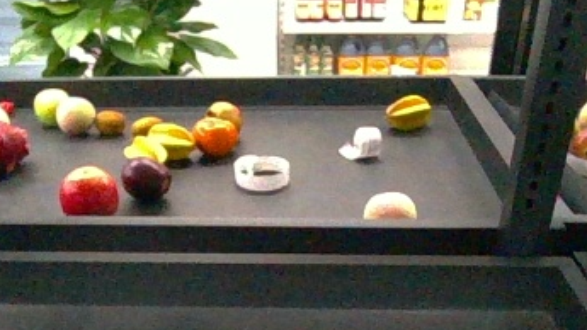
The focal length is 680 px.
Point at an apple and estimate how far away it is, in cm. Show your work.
Position in the image: (87, 189)
Endpoints: (60, 190), (118, 190)
Apparent size = 118 - 60 = 58 px
Real size ~ 8.8 cm
Distance = focal length * real size / apparent size = 680 * 8.8 / 58 = 103.2 cm
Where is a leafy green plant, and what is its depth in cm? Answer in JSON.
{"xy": [87, 14], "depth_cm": 226.8}
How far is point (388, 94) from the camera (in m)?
1.568
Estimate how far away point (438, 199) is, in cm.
115.2
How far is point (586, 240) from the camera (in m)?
0.927
